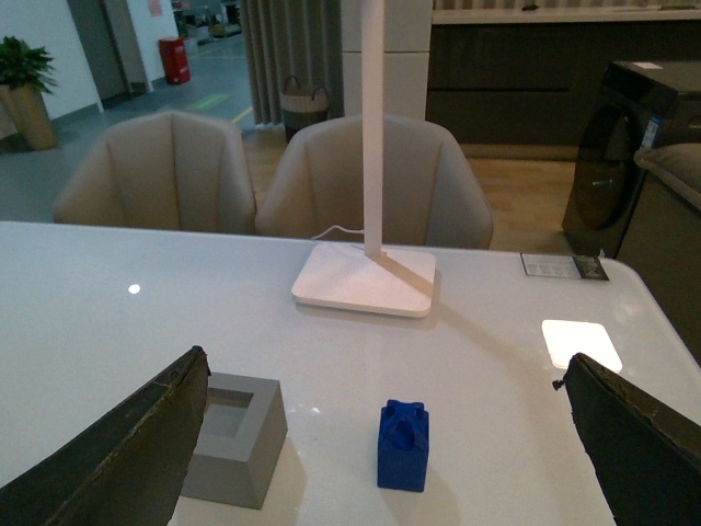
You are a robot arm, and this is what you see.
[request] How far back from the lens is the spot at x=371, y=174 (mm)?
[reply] 654mm
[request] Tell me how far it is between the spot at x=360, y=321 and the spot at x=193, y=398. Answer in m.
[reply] 0.557m
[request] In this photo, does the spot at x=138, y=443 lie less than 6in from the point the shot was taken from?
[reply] Yes
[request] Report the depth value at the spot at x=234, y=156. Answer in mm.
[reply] 927mm
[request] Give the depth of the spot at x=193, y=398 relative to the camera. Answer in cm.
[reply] 9.0cm
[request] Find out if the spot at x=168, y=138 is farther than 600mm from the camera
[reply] Yes
